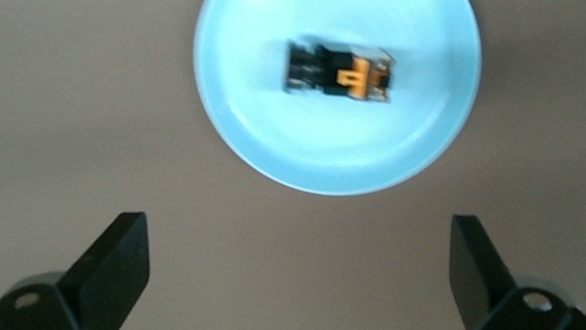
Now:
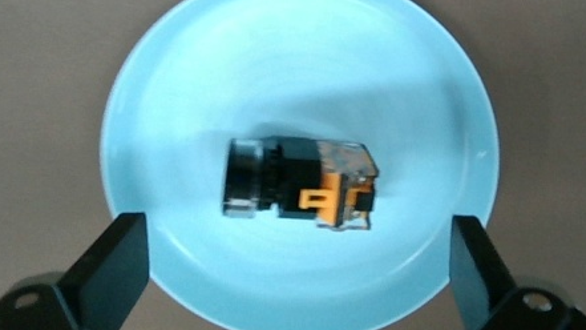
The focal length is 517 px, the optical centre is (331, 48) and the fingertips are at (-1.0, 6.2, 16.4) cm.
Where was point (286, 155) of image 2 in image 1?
[328, 48]
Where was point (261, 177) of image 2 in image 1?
[310, 63]
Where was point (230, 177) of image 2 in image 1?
[290, 61]
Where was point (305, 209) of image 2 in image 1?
[341, 85]
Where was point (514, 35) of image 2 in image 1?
out of view
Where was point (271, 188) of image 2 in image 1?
[318, 70]
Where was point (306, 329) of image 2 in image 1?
[336, 183]
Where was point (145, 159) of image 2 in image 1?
[225, 57]
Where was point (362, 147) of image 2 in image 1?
[381, 50]
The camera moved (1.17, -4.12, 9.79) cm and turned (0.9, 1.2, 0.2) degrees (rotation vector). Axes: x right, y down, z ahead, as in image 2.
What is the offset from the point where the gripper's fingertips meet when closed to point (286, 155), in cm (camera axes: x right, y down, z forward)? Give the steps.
Match in image 1: (328, 48)
Lens distortion: small
Without the rotation = (328, 48) rotated by (-0.9, -1.2, -0.2) degrees = (317, 56)
Disparity in y = 56 - 155 = -99 px
Pixels from centre = 56 - 48 = 8 px
Depth = (focal length * move down - pixels from centre * move ahead) / disparity = (517 * (-4.12) - 8 * 9.79) / (-99) = (-2130.04 - 78.32) / (-99) = -2208.36 / (-99) = 22.3 cm
Right of the camera = (x - centre x) * depth / focal length = (286 - 331) * 22.3 / 517 = -1.9 cm
Down from the camera = (y - centre y) * depth / focal length = (155 - 48) * 22.3 / 517 = 4.6 cm
Offset = (right, down, depth) - fingertips = (-1.9, 4.6, 22.3) - (-1.0, 6.2, 16.4) = (-0.9, -1.6, 5.9) cm
Between the fingers? no
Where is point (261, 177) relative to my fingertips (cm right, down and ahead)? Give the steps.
Match in image 1: (310, 63)
Lens distortion: small
Without the rotation = (310, 63) rotated by (-0.9, -1.2, -0.2) degrees = (299, 71)
Disparity in y = 71 - 177 = -106 px
Pixels from centre = 71 - 48 = 23 px
Depth = (focal length * move down - pixels from centre * move ahead) / disparity = (517 * (-4.12) - 23 * 9.79) / (-106) = (-2130.04 - 225.17) / (-106) = -2355.21 / (-106) = 22.2 cm
Right of the camera = (x - centre x) * depth / focal length = (261 - 331) * 22.2 / 517 = -3.0 cm
Down from the camera = (y - centre y) * depth / focal length = (177 - 48) * 22.2 / 517 = 5.5 cm
Offset = (right, down, depth) - fingertips = (-3.0, 5.5, 22.2) - (-1.0, 6.2, 16.4) = (-2.0, -0.7, 5.8) cm
Between the fingers? no
